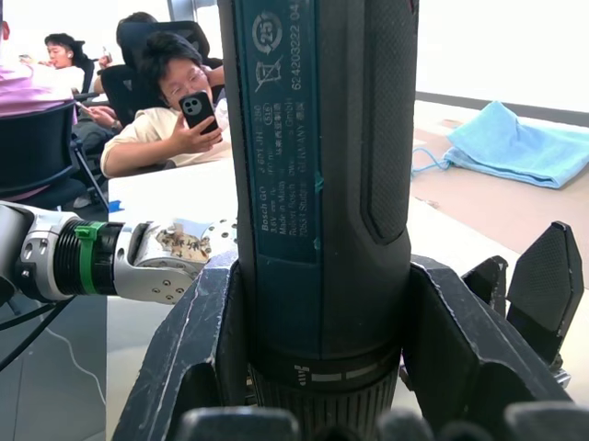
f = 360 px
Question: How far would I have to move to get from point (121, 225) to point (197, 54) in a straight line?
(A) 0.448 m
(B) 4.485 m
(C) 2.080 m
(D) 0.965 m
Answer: D

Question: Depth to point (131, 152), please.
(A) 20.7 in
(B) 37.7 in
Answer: B

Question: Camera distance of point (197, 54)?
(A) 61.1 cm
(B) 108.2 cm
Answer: B

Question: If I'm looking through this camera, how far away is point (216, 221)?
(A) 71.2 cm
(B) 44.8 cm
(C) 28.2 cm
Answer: C

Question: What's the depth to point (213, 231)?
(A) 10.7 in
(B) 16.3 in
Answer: A

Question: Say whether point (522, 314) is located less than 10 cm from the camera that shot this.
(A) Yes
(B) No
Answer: B

